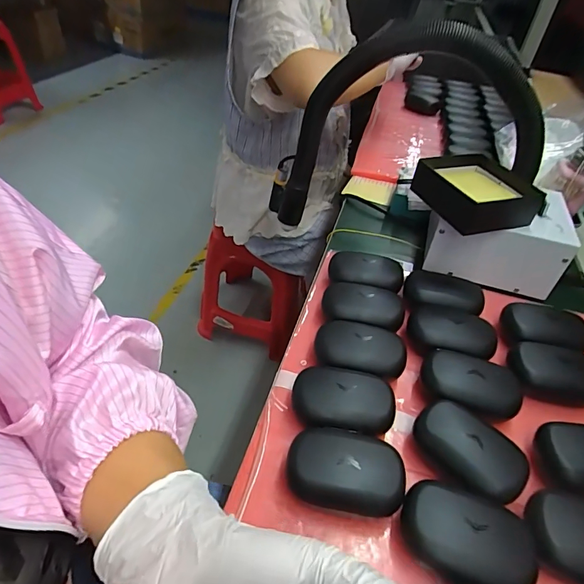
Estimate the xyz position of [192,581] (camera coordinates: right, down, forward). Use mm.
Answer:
(-43, 125, 178)

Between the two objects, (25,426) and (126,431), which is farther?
(126,431)

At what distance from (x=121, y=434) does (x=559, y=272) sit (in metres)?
0.484

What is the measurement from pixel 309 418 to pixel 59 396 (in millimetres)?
181

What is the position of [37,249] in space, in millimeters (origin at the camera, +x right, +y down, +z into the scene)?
(-143, -24, 232)

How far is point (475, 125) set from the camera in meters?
0.878

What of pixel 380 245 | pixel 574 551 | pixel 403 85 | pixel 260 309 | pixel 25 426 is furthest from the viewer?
pixel 260 309

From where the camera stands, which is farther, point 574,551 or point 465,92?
point 465,92

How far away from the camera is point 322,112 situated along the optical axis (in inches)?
19.75

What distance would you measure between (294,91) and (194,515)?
0.728 metres

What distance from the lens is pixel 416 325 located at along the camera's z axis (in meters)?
0.419

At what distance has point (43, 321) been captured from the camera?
0.234 metres

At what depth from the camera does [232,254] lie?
1.177m

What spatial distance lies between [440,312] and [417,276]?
6.2 centimetres

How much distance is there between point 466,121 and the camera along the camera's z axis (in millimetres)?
891

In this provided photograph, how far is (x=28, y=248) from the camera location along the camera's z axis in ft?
0.755

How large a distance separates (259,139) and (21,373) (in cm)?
74.7

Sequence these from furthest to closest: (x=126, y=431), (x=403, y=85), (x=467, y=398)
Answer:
(x=403, y=85) > (x=467, y=398) > (x=126, y=431)

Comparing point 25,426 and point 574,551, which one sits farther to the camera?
point 574,551

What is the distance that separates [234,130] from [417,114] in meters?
0.441

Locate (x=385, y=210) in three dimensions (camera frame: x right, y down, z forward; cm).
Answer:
(14.8, -12.9, 65.5)

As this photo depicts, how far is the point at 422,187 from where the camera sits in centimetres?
48.5

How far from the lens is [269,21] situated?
0.653m
